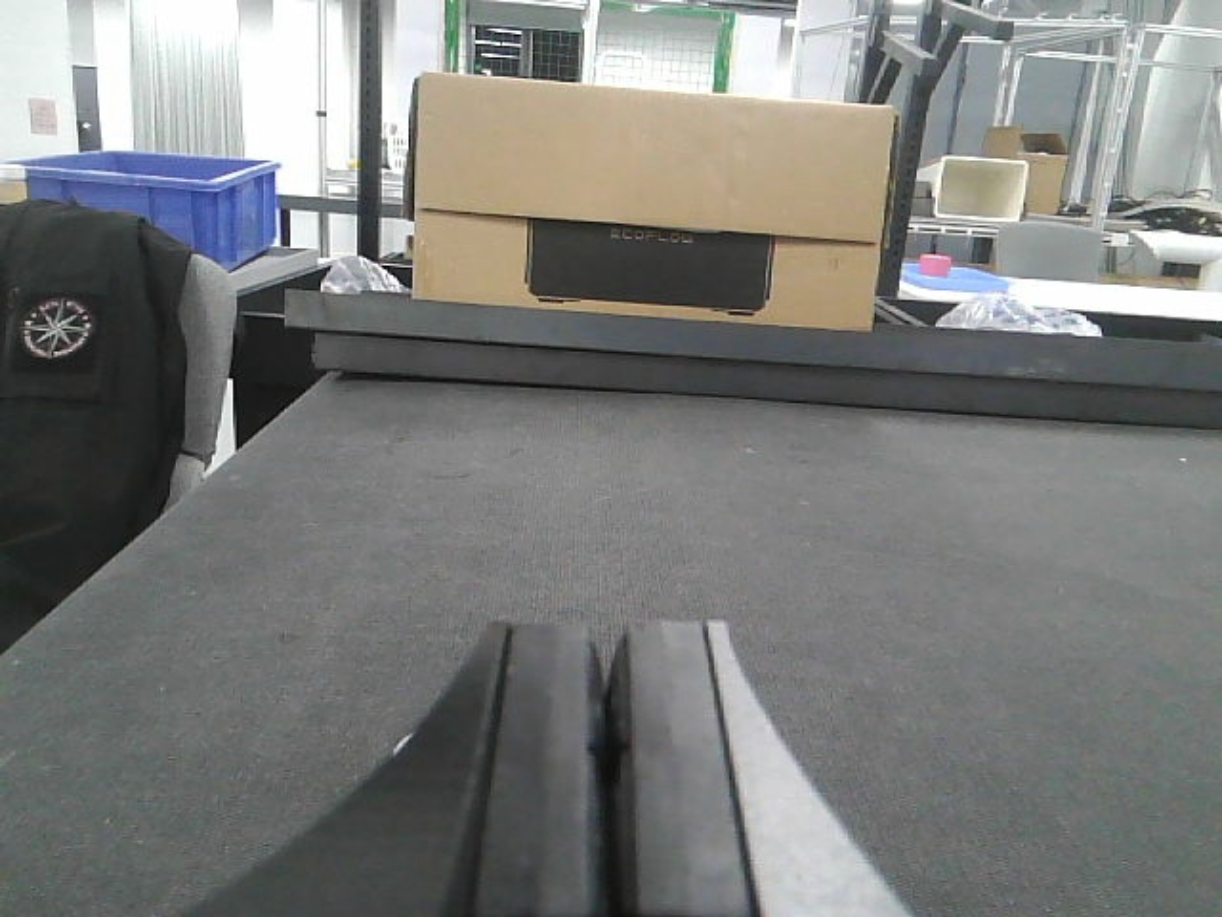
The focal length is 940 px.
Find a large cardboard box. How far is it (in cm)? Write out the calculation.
Location: (650, 191)
Endpoints: (408, 184), (882, 220)
Size in pixels = √((882 - 408)² + (220 - 184)²) = 475 px
Physical size ≈ 47.3 cm
Distance = focal length × physical size / size in pixels = 940 × 47.3 / 475 = 93.6 cm
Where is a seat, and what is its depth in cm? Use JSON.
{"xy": [203, 360], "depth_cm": 112.7}
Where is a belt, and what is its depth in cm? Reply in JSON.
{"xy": [764, 497], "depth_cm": 67.7}
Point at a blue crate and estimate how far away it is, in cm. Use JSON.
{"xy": [155, 191], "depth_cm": 152.4}
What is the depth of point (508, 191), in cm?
91.4
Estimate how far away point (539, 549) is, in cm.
56.7
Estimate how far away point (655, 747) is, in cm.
8.6
